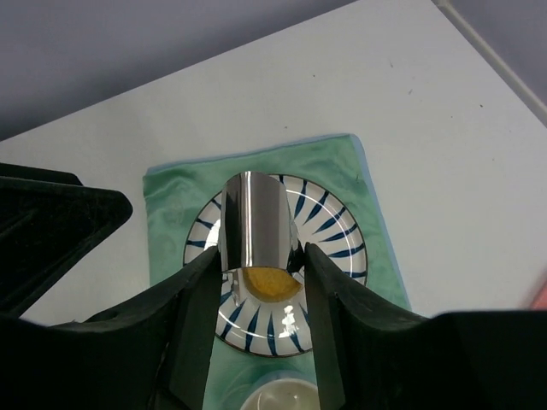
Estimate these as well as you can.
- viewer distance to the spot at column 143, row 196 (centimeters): 41
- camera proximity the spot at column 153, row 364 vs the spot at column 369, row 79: spot at column 153, row 364
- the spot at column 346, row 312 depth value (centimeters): 8
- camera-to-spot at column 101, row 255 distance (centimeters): 38
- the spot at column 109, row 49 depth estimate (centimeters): 43
